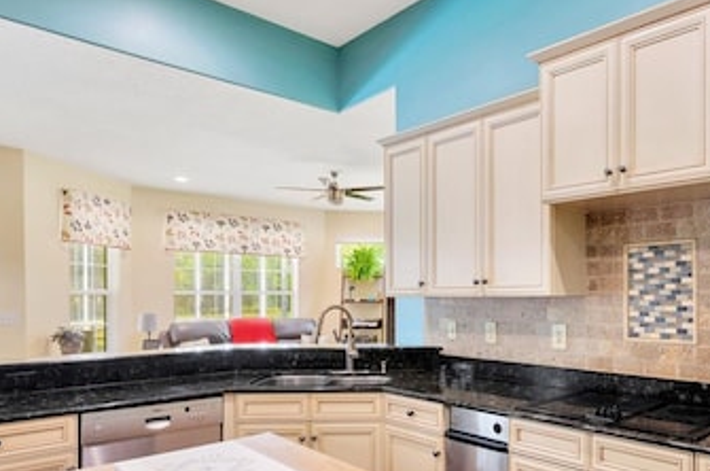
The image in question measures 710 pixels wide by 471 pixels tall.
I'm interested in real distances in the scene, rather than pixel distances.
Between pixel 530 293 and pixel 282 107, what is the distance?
2.47 metres

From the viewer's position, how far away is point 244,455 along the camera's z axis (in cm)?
133

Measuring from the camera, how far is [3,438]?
8.27 feet

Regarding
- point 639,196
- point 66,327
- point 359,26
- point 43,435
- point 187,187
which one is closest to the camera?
point 639,196

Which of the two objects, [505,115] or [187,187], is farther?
[187,187]

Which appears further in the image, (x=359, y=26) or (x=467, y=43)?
(x=359, y=26)

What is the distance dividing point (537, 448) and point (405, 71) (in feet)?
8.26

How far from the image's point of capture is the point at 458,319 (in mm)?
3224

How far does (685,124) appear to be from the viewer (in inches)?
72.4

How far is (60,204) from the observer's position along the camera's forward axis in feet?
22.2

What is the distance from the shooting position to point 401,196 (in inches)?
128

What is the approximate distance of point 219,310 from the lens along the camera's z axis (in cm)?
902

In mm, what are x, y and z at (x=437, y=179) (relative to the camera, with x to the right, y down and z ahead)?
(463, -290, 3002)

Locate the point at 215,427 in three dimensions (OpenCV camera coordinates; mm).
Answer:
(-669, 977, 2931)

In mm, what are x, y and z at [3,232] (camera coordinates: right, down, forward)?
(-3195, 30, 6130)

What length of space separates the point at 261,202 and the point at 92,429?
22.0 ft

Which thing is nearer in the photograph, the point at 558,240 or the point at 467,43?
the point at 558,240

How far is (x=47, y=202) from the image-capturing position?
21.6 feet

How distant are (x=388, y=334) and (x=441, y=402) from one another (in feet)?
5.35

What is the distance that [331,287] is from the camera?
389 inches

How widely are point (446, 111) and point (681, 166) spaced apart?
5.71 feet

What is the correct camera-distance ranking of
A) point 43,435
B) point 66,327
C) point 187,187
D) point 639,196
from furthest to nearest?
1. point 187,187
2. point 66,327
3. point 43,435
4. point 639,196

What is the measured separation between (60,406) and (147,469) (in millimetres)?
1664
